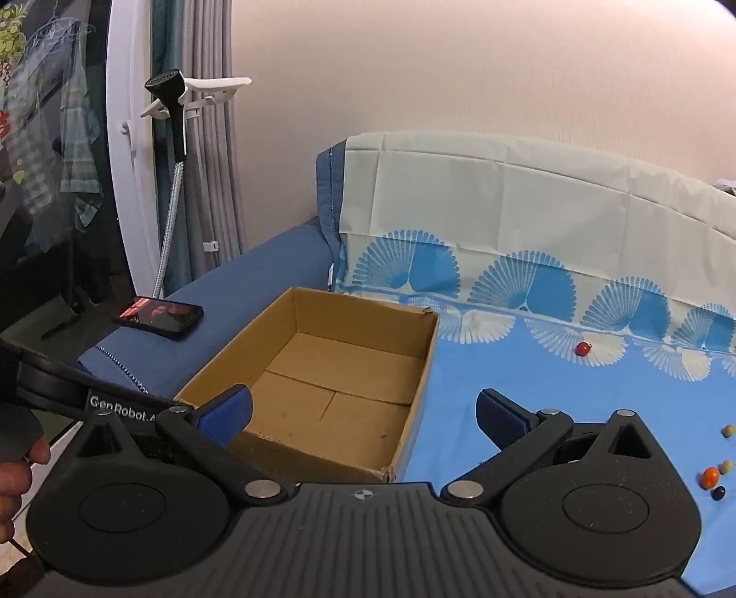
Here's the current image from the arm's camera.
d(point (404,185), point (218,127)) (centimeters): 68.6
d(point (544,296), point (351,41)) (centimeters): 89.1
d(point (455,255), point (268,448)) (centimeters): 62.3
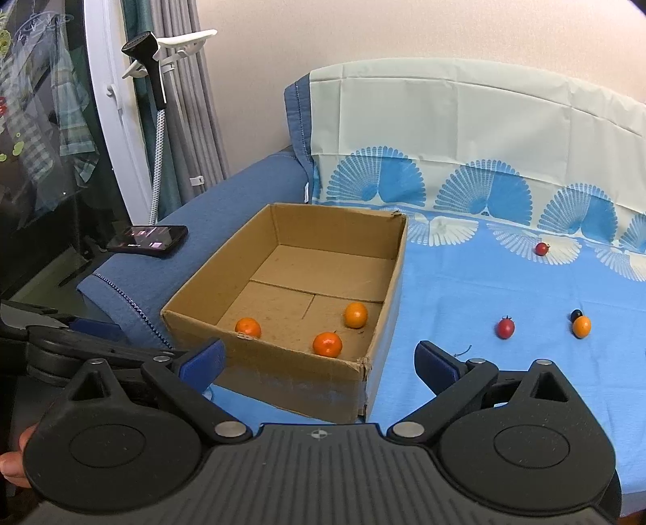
d(point (349,260), point (537,141)) (centimeters): 57.5
d(point (198,145), point (500,91)) (centimeters): 100.8
d(point (84,390), point (363,138)) (centimeters): 79.8
